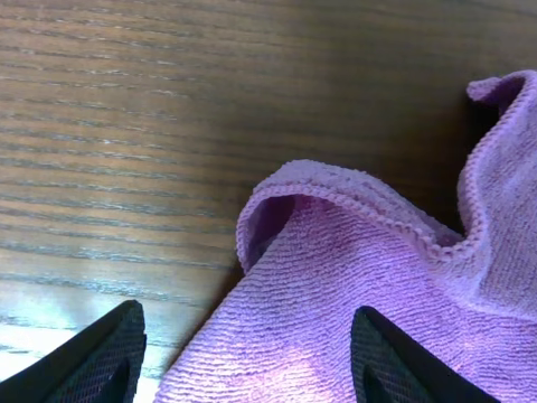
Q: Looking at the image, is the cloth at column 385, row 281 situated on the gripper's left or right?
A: Right
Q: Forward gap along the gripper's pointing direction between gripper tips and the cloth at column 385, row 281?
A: 5.3 centimeters
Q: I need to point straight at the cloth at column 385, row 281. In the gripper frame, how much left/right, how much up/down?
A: 5.8 centimeters right, then 2.4 centimeters down
